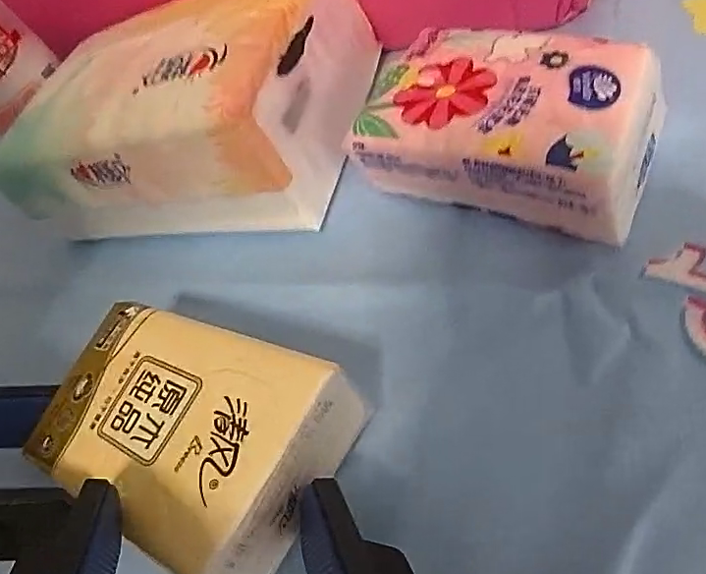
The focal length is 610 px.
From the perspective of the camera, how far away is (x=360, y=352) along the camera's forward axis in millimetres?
149

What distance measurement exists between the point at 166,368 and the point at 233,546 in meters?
0.05

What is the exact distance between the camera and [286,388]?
0.12 meters

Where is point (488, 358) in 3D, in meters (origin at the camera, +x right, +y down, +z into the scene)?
(0.031, 0.015, 0.134)

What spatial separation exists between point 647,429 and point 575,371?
0.068 ft

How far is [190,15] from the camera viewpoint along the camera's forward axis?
182 mm

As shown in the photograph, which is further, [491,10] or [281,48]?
[491,10]

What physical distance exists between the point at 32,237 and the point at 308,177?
0.16 meters

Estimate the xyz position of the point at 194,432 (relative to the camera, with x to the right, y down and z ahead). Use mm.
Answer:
(-32, 30, 120)

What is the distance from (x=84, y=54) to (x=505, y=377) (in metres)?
0.19

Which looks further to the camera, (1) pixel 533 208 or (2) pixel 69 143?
(2) pixel 69 143

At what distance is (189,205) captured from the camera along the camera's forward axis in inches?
7.17

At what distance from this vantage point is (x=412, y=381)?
0.454 ft

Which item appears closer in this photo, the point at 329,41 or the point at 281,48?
the point at 281,48

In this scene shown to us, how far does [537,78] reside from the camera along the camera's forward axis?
14.1cm

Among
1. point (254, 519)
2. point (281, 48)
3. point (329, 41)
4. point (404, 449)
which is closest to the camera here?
point (254, 519)

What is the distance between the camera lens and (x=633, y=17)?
7.06 inches

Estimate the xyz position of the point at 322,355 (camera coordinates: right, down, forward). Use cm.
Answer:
(-0.8, 1.7, 15.3)

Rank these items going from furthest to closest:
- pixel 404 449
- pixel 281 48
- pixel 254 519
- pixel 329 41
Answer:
1. pixel 329 41
2. pixel 281 48
3. pixel 404 449
4. pixel 254 519

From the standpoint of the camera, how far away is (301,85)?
16.7 centimetres

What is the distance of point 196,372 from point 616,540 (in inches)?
3.74

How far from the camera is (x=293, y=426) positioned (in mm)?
114
